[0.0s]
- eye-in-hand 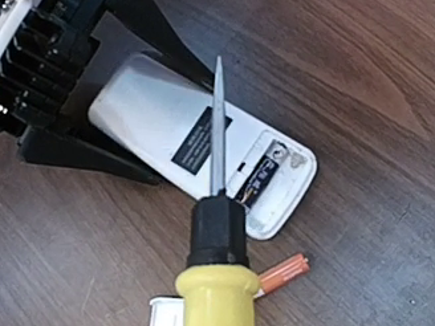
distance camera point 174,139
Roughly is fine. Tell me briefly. I'd estimate 10 inches.
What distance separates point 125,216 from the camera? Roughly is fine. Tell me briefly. Somewhere near 10 inches.
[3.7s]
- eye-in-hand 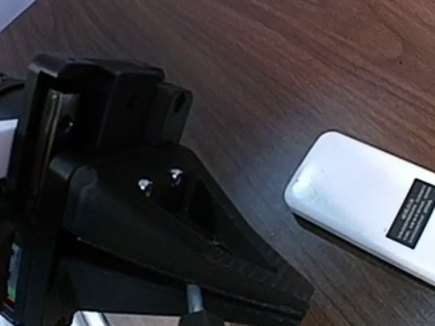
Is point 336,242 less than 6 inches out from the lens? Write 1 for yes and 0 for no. 0
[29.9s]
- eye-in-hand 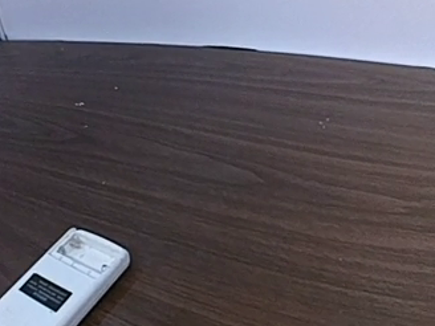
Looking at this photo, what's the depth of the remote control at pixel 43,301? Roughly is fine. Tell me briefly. Roughly 10 inches.
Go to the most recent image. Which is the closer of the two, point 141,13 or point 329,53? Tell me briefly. Point 329,53 is in front.
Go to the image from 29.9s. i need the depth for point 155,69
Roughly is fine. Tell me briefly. It's roughly 22 inches from the lens.
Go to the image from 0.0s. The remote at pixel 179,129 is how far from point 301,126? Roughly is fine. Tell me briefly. Looks like 3 inches.
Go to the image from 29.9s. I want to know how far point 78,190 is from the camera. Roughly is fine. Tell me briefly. I'd estimate 15 inches.
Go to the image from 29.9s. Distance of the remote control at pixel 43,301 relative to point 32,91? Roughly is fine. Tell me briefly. My estimate is 15 inches.
